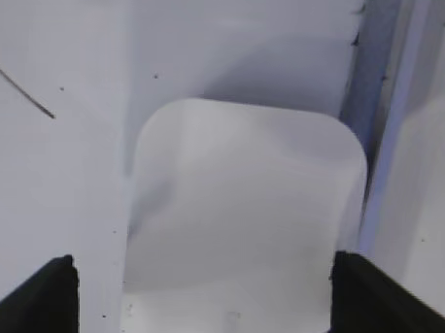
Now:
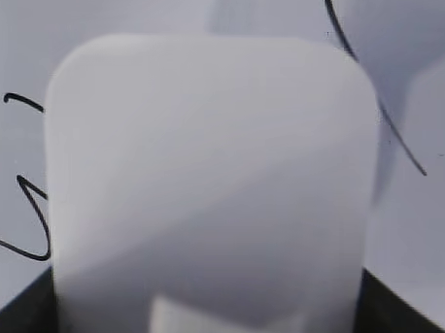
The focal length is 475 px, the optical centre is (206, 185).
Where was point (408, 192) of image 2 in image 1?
[46, 143]
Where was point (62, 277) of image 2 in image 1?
moved
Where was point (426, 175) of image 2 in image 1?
[57, 118]
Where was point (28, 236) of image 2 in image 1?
out of view
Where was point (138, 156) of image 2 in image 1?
out of view
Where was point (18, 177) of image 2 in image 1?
out of view
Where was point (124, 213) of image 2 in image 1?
out of view
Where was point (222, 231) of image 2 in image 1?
out of view
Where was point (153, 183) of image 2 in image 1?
out of view
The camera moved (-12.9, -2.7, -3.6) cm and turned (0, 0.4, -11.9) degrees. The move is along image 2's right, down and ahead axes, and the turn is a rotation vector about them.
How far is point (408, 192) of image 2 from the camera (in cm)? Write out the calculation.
Match in image 1: (46, 143)
Lens distortion: small
Without the rotation = (46, 143) rotated by (0, -0.4, 11.9) degrees = (54, 110)
Parallax in x = 54 − 408 = -354 px
Pixels from centre = 54 − 206 = -152 px
Depth = (focal length × move right − pixels from centre × move ahead) ÷ parallax = (475 × (-12.9) − (-152) × (-3.6)) ÷ (-354) = (-6127.5 − 547.2) ÷ (-354) = -6674.7 ÷ (-354) = 18.9 cm
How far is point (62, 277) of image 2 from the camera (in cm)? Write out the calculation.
Match in image 1: it moved, so can't triangulate
Depth ≈ 9.4 cm
